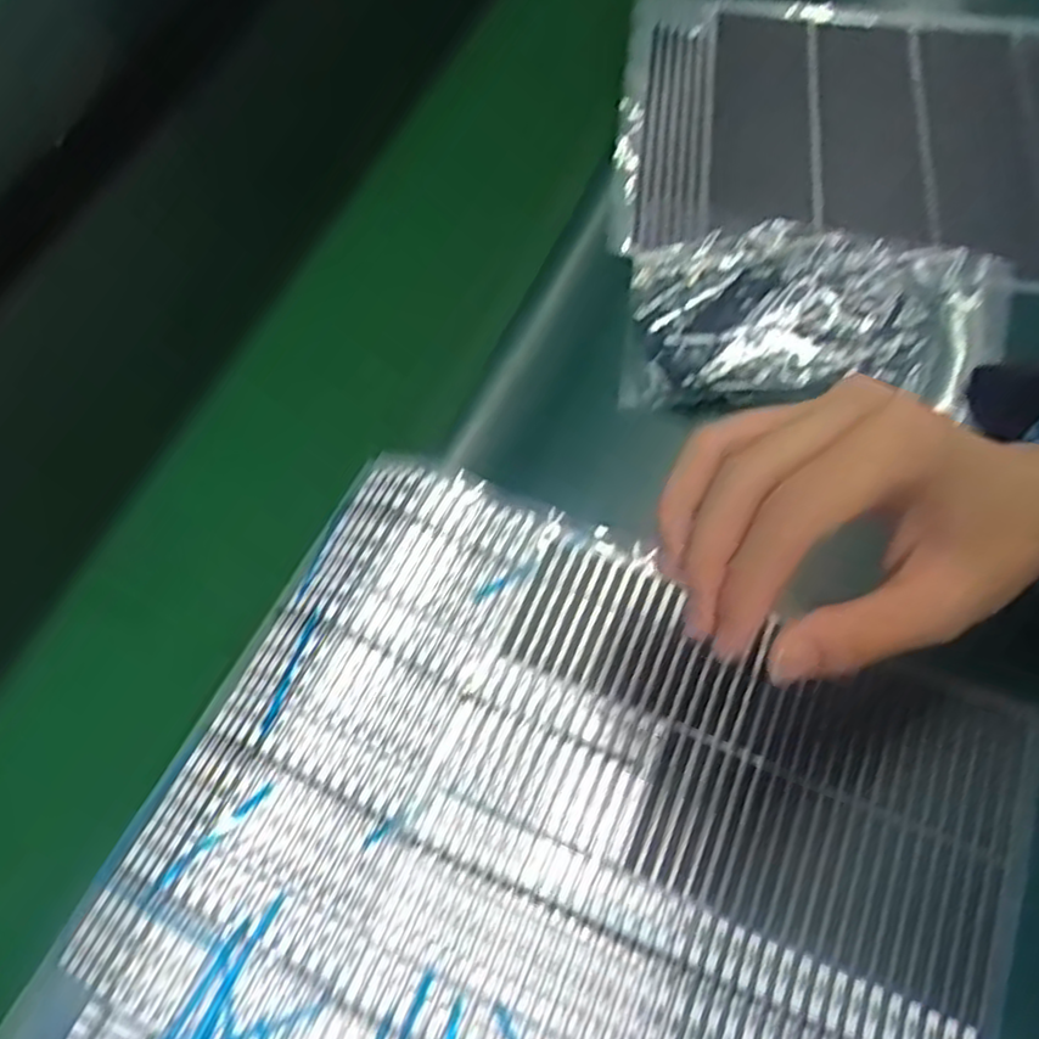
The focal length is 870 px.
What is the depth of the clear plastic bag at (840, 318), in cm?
44.5
